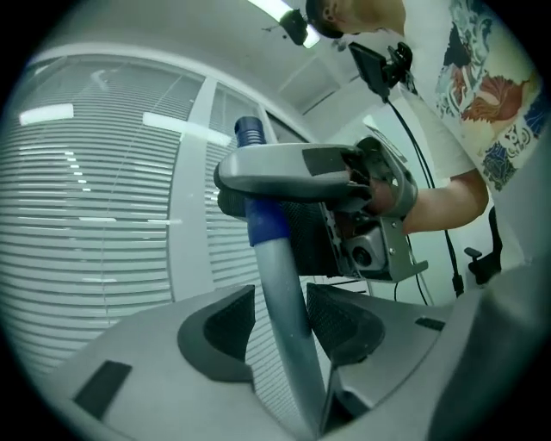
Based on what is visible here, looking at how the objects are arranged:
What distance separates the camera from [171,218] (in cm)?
29.3

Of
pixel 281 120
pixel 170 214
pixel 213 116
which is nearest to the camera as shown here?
pixel 170 214

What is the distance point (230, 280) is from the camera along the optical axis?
33.7cm

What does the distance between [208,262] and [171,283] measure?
0.356ft

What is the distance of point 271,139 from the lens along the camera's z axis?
30.99 inches

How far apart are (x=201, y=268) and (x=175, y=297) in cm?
9.8

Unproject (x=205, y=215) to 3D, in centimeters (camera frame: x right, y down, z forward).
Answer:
(-22.0, -1.3, 36.2)

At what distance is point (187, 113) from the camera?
0.442m

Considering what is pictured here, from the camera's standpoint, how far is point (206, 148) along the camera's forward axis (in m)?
0.452

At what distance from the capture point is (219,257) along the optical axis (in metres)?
0.346

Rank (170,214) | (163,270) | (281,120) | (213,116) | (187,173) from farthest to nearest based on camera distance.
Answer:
(281,120)
(213,116)
(187,173)
(170,214)
(163,270)

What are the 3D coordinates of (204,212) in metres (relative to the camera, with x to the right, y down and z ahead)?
(-0.224, -0.023, 0.365)

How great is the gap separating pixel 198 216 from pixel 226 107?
0.812 meters

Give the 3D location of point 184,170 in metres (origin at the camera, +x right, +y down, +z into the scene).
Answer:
(-0.311, -0.166, 0.363)

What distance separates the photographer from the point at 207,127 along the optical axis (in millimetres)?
497

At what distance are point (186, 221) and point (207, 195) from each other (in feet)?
0.376

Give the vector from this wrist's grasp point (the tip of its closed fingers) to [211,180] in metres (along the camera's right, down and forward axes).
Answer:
(-0.244, -0.193, 0.310)

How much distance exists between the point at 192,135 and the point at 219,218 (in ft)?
1.263

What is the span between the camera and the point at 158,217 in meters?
0.271

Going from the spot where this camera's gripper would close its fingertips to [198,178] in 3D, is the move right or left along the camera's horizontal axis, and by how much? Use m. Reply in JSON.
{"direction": "left", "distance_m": 0.277}

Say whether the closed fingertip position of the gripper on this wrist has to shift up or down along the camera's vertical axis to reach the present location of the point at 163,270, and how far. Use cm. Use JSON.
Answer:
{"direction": "down", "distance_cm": 6.5}

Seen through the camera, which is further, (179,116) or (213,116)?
(213,116)

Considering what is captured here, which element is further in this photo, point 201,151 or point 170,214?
point 201,151

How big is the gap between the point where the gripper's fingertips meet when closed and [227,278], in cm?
29.2

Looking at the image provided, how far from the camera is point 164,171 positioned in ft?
1.030

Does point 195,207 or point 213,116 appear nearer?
point 195,207

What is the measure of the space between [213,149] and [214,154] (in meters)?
0.030
